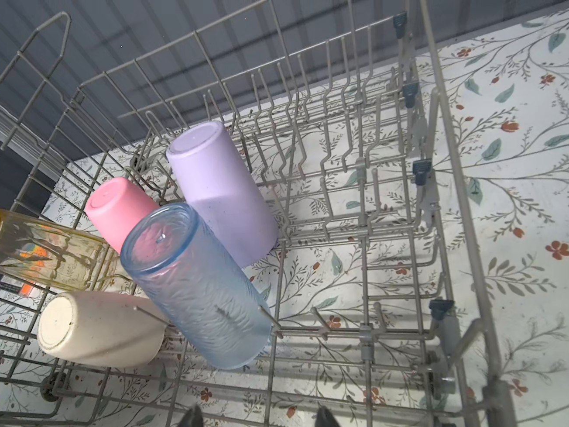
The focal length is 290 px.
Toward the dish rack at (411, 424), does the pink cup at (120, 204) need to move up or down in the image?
down
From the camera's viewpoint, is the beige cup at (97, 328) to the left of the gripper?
yes
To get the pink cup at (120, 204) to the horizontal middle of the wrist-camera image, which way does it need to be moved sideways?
right
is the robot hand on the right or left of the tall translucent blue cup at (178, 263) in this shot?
right
